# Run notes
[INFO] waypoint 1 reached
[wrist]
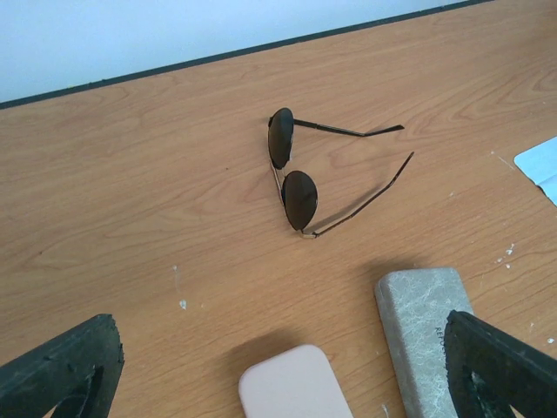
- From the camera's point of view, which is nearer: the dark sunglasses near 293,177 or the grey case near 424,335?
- The grey case
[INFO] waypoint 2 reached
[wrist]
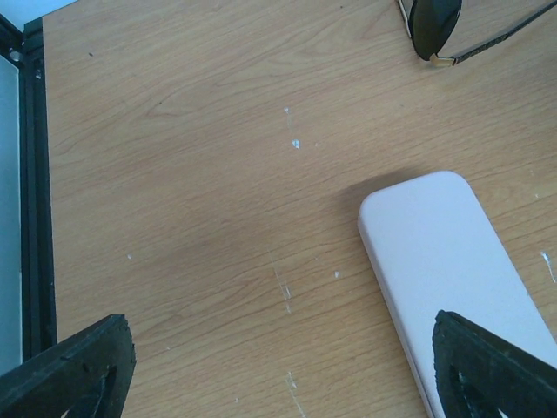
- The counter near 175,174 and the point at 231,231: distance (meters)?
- 0.074 meters
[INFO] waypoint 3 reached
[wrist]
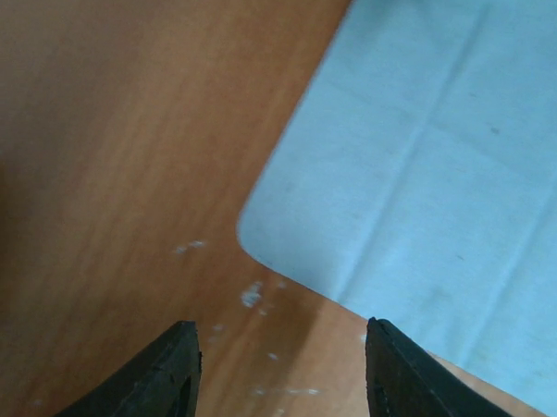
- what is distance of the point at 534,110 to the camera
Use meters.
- 0.124 meters
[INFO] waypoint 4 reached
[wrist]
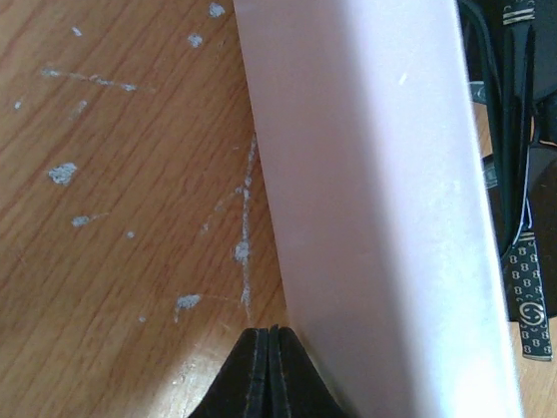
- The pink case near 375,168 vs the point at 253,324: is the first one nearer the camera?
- Yes
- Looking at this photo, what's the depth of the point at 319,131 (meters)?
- 0.079 meters
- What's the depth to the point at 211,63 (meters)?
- 0.113 meters
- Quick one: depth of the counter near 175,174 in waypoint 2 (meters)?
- 0.286 meters
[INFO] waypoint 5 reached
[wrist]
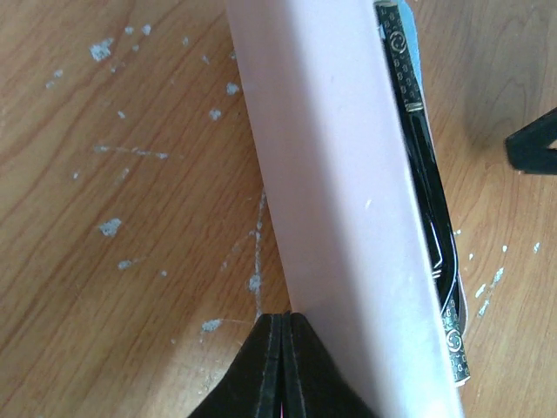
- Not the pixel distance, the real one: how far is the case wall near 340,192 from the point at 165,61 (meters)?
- 0.080 meters
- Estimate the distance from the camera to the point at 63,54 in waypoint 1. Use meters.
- 0.387 meters
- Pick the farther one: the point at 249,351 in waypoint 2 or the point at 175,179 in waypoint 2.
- The point at 175,179 in waypoint 2
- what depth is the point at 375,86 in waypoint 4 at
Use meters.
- 0.067 meters
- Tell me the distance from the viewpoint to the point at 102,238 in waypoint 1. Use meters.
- 0.315 meters
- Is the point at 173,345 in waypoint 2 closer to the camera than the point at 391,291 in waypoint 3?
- No
